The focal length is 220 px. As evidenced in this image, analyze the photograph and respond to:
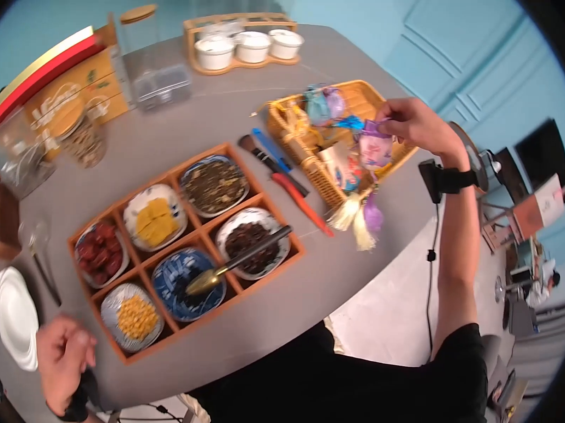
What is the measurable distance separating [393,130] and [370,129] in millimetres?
39

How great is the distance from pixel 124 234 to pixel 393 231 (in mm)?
491

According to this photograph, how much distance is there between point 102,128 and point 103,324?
37.2cm

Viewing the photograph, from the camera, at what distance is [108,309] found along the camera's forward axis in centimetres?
21.4

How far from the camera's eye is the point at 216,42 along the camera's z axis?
392mm

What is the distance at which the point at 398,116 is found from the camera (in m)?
0.28

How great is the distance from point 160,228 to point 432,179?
420 mm

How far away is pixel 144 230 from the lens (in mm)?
266

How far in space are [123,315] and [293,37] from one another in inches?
29.62

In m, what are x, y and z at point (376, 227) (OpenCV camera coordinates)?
(0.191, 0.031, 0.408)

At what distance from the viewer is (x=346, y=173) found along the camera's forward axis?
0.40m

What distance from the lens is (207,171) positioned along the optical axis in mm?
310

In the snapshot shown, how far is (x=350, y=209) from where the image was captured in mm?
353

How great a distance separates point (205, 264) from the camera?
29.1cm

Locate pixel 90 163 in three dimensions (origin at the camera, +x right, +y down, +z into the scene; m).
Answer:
(-0.372, -0.099, 0.291)

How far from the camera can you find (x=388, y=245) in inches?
16.08

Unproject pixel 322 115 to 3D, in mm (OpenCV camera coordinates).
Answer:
(88, -203, 425)

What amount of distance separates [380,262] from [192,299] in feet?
1.15
